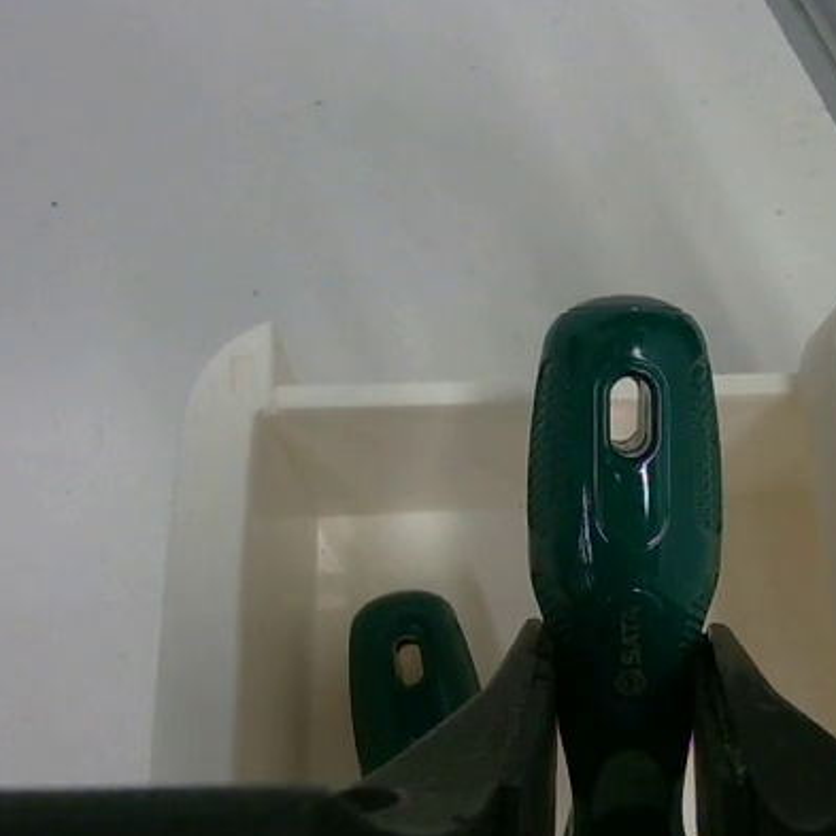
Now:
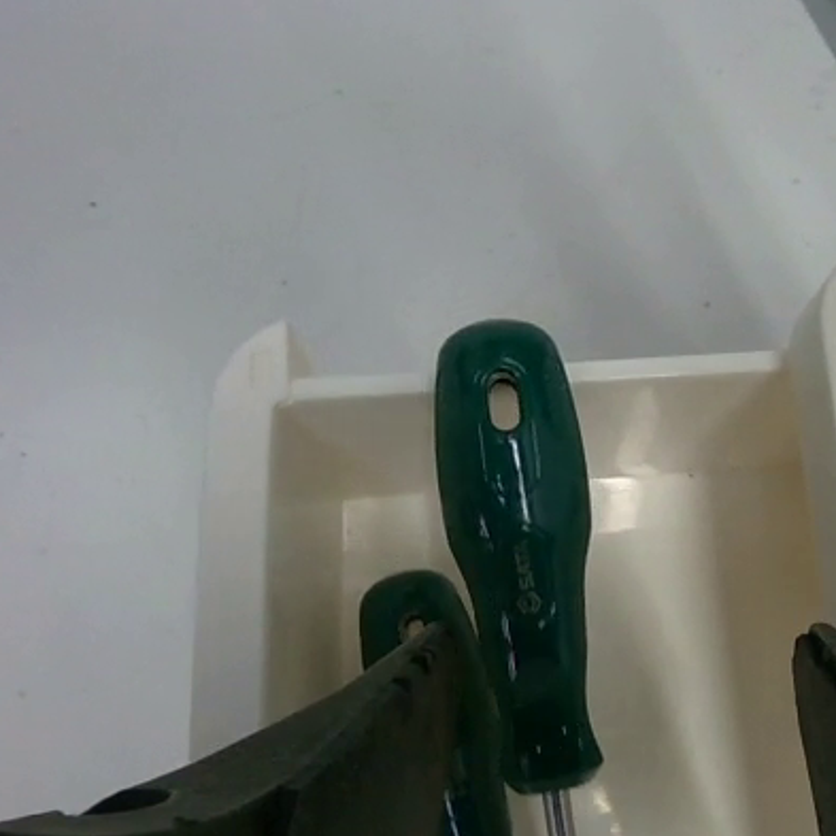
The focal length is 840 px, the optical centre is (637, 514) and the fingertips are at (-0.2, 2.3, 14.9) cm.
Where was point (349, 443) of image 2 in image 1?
[332, 456]
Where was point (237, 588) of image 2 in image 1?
[208, 607]
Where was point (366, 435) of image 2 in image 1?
[352, 447]
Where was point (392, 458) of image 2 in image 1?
[376, 474]
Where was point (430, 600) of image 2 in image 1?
[426, 623]
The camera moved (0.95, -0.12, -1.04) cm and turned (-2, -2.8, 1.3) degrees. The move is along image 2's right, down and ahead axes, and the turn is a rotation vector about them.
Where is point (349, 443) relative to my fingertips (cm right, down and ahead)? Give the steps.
In image 1: (332, 456)
Lens distortion: small
Without the rotation = (332, 456) rotated by (2, 2.8, -1.3) degrees = (375, 434)
Shift in x = 375 - 349 = 26 px
Pixels from centre = 375 - 637 = -262 px
Depth = (focal length * move right - pixels from centre * move ahead) / shift = (840 * 0.95 - (-262) * (-1.04)) / 26 = (798 - 272.48) / 26 = 525.52 / 26 = 20.2 cm
Right of the camera = (x - centre x) * depth / focal length = (349 - 637) * 20.2 / 840 = -6.9 cm
Down from the camera = (y - centre y) * depth / focal length = (443 - 514) * 20.2 / 840 = -1.7 cm
Offset = (right, down, depth) - fingertips = (-6.9, -1.7, 20.2) - (-0.2, 2.3, 14.9) = (-6.7, -4.0, 5.3) cm
Between the fingers? no
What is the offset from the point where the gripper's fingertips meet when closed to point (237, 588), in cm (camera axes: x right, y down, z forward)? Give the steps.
In image 1: (208, 607)
Lens distortion: small
Without the rotation = (208, 607) rotated by (2, 2.8, -1.3) degrees = (262, 585)
Shift in x = 262 - 237 = 25 px
Pixels from centre = 262 - 637 = -375 px
Depth = (focal length * move right - pixels from centre * move ahead) / shift = (840 * 0.95 - (-375) * (-1.04)) / 25 = (798 - 390) / 25 = 408 / 25 = 16.3 cm
Right of the camera = (x - centre x) * depth / focal length = (237 - 637) * 16.3 / 840 = -7.8 cm
Down from the camera = (y - centre y) * depth / focal length = (588 - 514) * 16.3 / 840 = 1.4 cm
Offset = (right, down, depth) - fingertips = (-7.8, 1.4, 16.3) - (-0.2, 2.3, 14.9) = (-7.6, -0.9, 1.4) cm
Between the fingers? no
